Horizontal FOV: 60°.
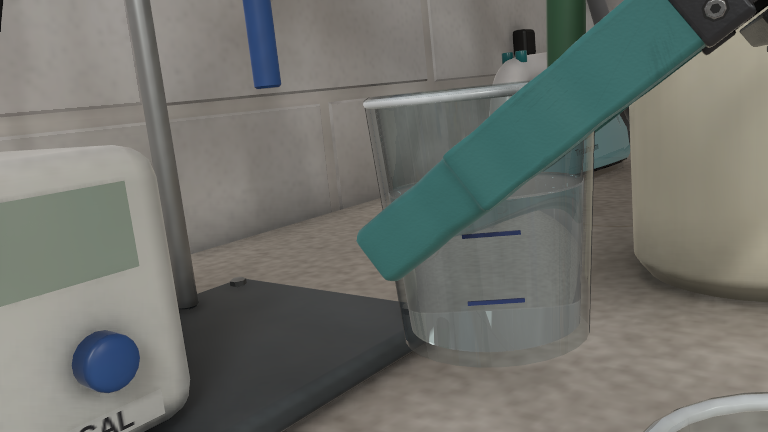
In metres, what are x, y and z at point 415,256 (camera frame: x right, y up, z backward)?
(0.009, -0.011, -0.179)

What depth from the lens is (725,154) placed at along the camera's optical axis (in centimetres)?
30.9

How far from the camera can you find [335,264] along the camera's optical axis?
47.7 cm

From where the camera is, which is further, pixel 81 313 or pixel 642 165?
pixel 642 165

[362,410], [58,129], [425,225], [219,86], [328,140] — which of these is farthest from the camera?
[328,140]

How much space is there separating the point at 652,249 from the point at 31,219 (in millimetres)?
298

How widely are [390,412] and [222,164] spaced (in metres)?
0.391

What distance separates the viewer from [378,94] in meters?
0.758

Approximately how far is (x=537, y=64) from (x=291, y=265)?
0.376m

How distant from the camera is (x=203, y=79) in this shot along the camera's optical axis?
1.870 feet

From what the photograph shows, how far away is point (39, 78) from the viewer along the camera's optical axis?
46.5 centimetres

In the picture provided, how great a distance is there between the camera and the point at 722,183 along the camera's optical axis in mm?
312

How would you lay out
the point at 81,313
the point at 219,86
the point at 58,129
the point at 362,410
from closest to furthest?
the point at 81,313 < the point at 362,410 < the point at 58,129 < the point at 219,86

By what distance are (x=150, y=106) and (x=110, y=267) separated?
160mm

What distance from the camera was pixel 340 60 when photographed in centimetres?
70.3

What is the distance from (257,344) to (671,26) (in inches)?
8.73

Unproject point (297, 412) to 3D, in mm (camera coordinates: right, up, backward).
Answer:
(-32, -73, -244)

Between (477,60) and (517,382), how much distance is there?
2.364 feet

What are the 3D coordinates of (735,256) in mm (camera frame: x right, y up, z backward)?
(168, -19, -315)

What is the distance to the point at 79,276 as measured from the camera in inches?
7.79

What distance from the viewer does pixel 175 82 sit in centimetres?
54.9

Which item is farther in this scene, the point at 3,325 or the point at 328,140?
the point at 328,140

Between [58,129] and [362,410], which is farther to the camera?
[58,129]
